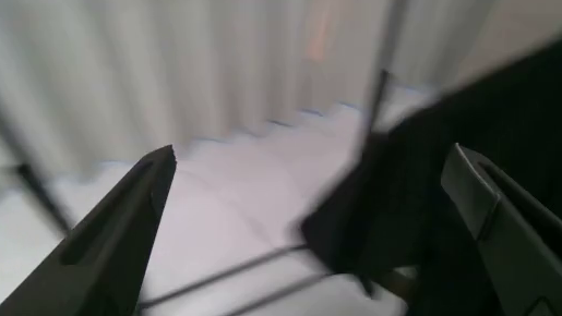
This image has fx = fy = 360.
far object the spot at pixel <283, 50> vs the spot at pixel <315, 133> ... The spot at pixel <315, 133>
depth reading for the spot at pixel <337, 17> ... 143 centimeters
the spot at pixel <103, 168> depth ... 148 centimeters
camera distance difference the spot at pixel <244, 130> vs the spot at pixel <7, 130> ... 51 centimeters
